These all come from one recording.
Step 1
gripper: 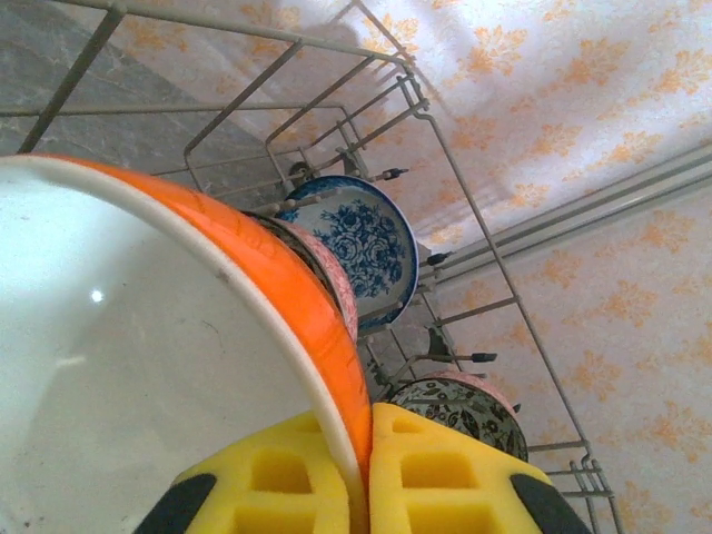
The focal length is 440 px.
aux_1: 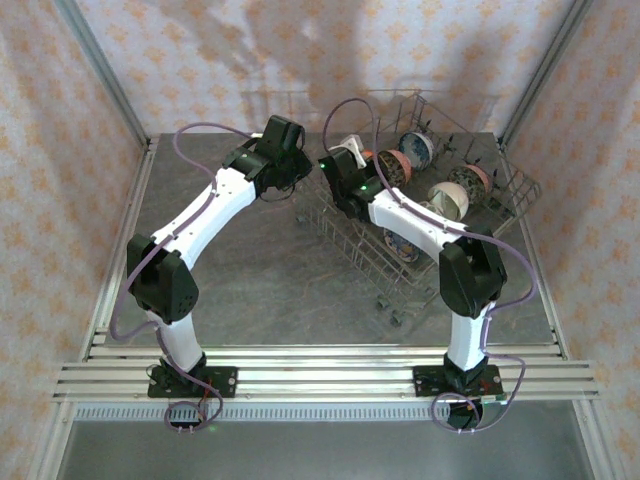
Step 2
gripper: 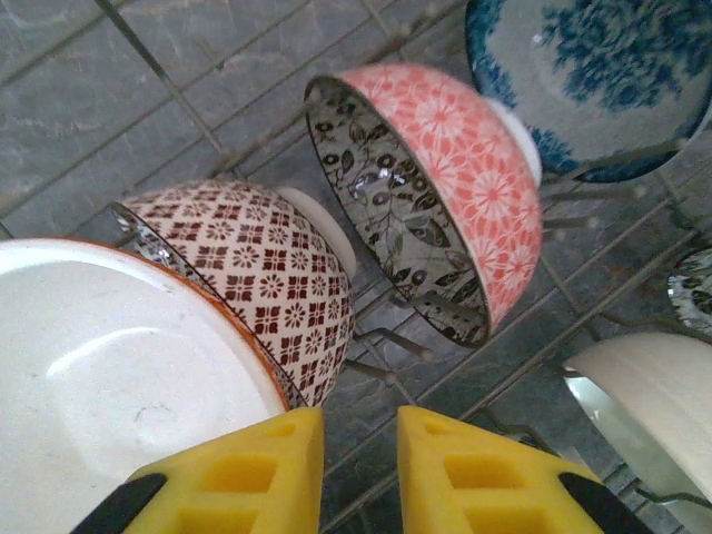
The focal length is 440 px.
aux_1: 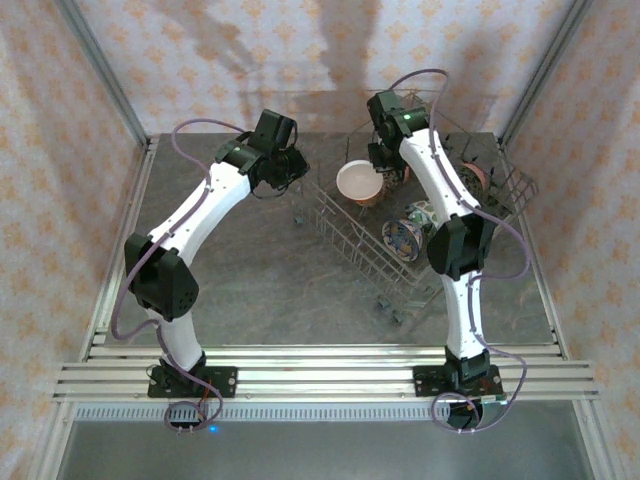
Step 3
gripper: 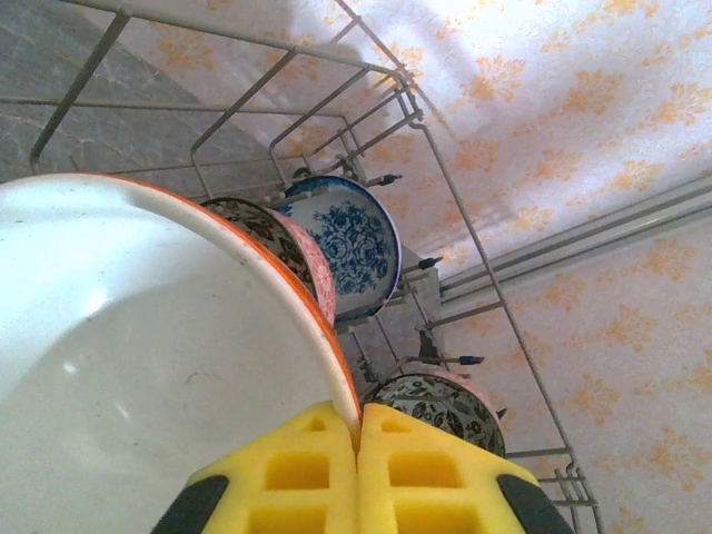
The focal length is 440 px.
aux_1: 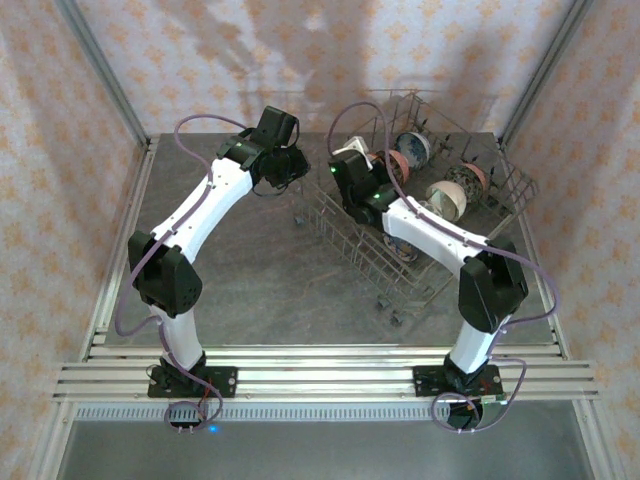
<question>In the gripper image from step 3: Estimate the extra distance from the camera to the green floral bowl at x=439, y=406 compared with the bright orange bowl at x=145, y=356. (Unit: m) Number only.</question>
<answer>0.244</answer>
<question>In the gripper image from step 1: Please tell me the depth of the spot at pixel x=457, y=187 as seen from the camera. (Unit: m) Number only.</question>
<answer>0.535</answer>
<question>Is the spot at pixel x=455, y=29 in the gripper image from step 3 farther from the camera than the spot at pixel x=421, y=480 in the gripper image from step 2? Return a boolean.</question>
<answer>true</answer>
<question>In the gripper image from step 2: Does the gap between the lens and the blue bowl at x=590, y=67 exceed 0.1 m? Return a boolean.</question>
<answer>true</answer>
